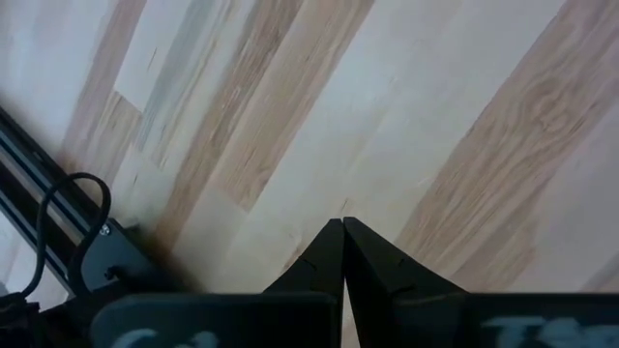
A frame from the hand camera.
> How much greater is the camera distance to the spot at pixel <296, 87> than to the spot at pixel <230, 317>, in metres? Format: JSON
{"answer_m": 0.17}
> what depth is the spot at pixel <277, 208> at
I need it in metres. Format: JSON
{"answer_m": 0.22}
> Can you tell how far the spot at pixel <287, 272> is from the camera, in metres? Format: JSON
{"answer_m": 0.07}
